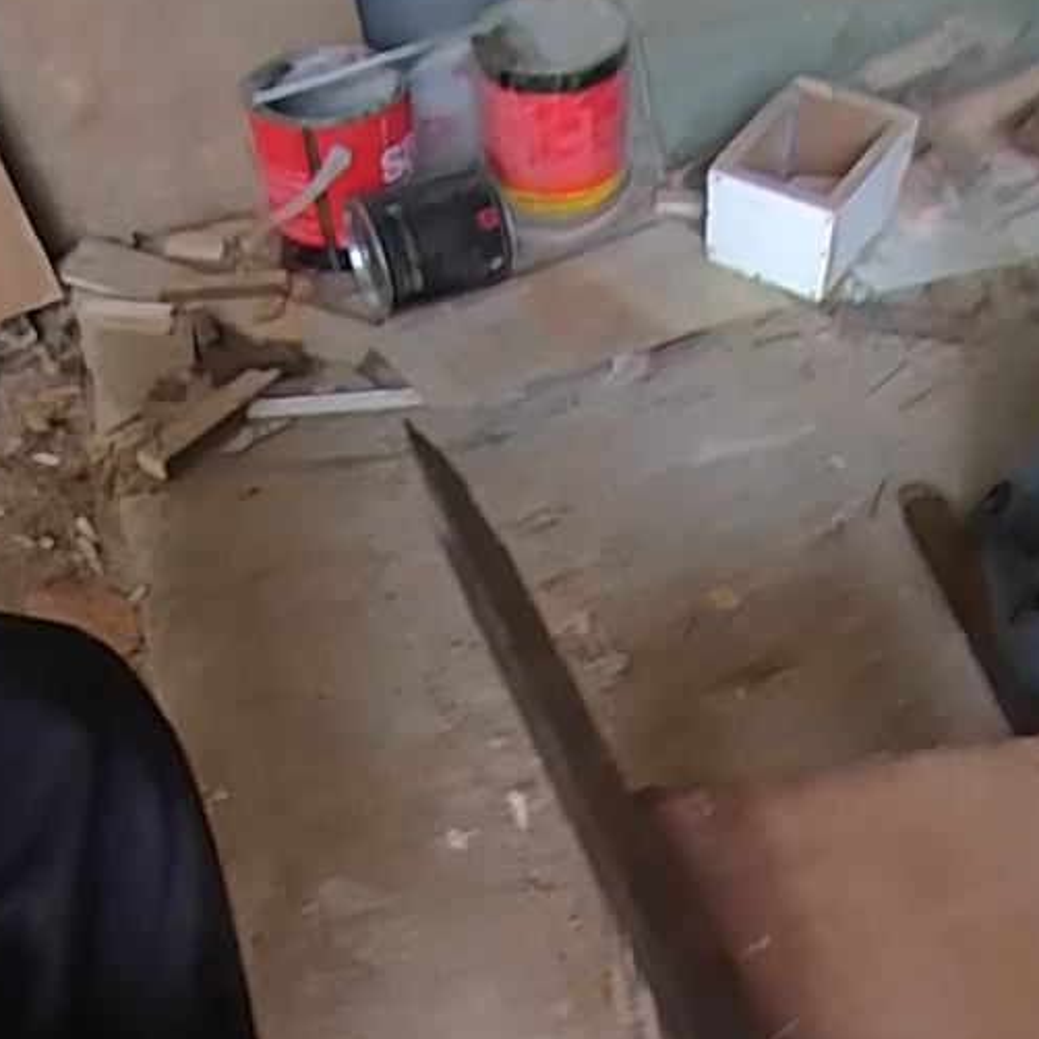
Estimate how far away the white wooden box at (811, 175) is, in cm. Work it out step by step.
Edges: (843, 87), (765, 283)
True size ≈ 19.3 cm
Size in pixels = √((843 − 765)² + (283 − 87)²) = 211 px
Focal length ≈ 1200 px
Depth = focal length × true size / size in pixels = 1200 × 19.3 / 211 = 109.8 cm
